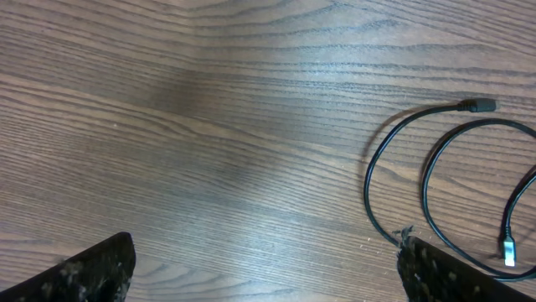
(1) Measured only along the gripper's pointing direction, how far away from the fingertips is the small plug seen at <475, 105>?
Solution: 0.168 m.
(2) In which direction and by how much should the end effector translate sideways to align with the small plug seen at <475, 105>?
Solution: Probably 0.187 m to the right.
